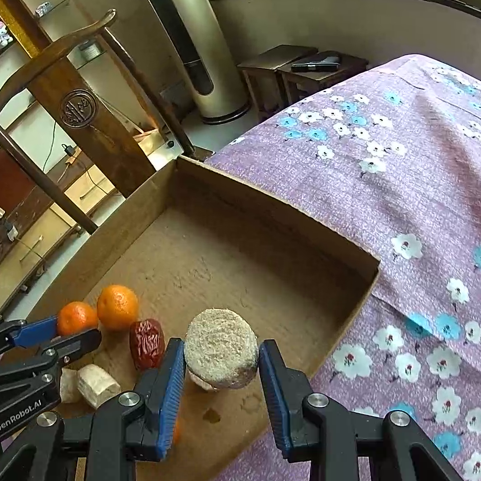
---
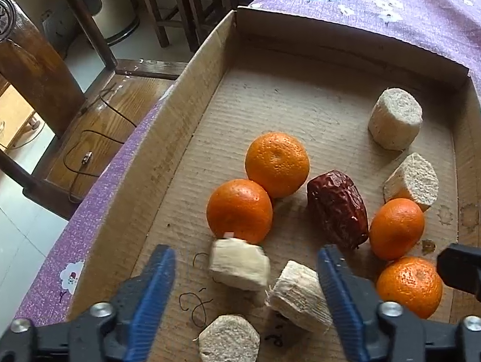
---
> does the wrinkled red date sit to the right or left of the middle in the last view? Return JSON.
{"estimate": "right"}
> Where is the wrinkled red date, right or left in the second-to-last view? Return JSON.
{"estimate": "left"}
